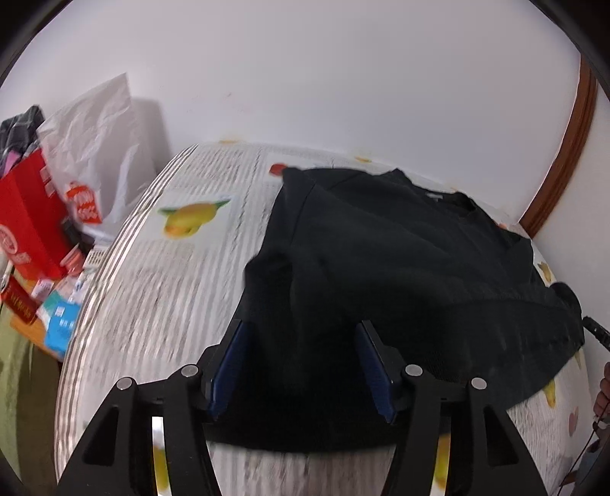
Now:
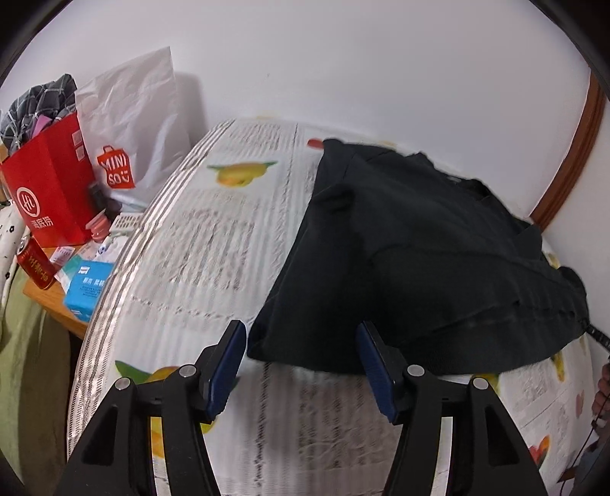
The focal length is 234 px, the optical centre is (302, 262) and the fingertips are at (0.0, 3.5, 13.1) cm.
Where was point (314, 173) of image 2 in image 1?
[270, 210]
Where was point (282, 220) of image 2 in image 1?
[230, 274]
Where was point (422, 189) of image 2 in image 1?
[397, 214]
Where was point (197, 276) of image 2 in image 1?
[144, 344]
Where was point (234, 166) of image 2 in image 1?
[185, 209]
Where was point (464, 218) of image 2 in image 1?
[445, 246]
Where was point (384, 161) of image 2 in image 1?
[352, 187]
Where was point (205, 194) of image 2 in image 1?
[153, 247]
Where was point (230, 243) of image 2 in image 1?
[174, 305]
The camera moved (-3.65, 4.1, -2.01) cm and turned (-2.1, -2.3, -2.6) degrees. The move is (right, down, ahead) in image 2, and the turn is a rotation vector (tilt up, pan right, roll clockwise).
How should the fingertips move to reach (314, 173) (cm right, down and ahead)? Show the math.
In image 1: (270, 210)
Lens distortion: small
With the camera's turn undone = (270, 210) rotated by (2.1, 2.3, 2.6) degrees = (282, 200)
Disparity in x = 282 − 314 = -32 px
Pixels from centre = 282 − 302 = -20 px
Depth = (focal length × move right − pixels from centre × move ahead) ÷ disparity = (234 × (-3.65) − (-20) × (-2.01)) ÷ (-32) = (-854.1 − 40.2) ÷ (-32) = -894.3 ÷ (-32) = 27.9 cm
Right of the camera ≈ 1.6 cm
Down from the camera ≈ -11.2 cm
Offset = (right, down, depth) − fingertips = (1.6, -11.2, 27.9) − (0.0, 3.5, 13.1) = (1.6, -14.7, 14.8) cm
Between the fingers? no
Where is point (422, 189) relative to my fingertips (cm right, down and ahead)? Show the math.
In image 1: (397, 214)
Lens distortion: too large to triangulate
Depth by eye ≈ 27.7 cm
Right of the camera ≈ 16.4 cm
Down from the camera ≈ -9.9 cm
Offset = (right, down, depth) − fingertips = (16.4, -9.9, 27.7) − (0.0, 3.5, 13.1) = (16.4, -13.4, 14.6) cm
Between the fingers? no
